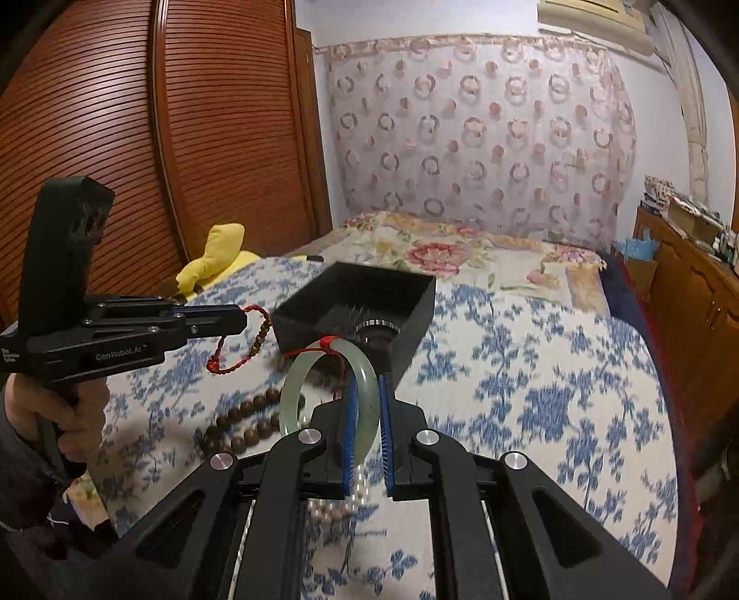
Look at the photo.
### distance from camera to the bed at (531, 369)?
Options: 24.8 cm | 44.4 cm
24.8 cm

### distance from camera to the surface at (151, 246)?
Options: 71.3 cm | 49.4 cm
71.3 cm

### distance from camera to the surface at (293, 175)?
Options: 71.1 cm | 121.8 cm | 41.5 cm | 208.7 cm
121.8 cm

### distance from camera to the surface at (481, 310)?
Options: 33.8 cm | 20.7 cm | 12.7 cm | 7.8 cm
33.8 cm

### distance from camera to the surface at (449, 245)?
Options: 122.4 cm | 84.2 cm
122.4 cm

### distance from camera to the surface at (442, 417)?
Options: 39.0 cm | 21.9 cm | 69.1 cm
21.9 cm

### Which has the larger depth value, the surface at (233, 120) or the surface at (514, 165)?
Options: the surface at (514, 165) | the surface at (233, 120)
the surface at (514, 165)

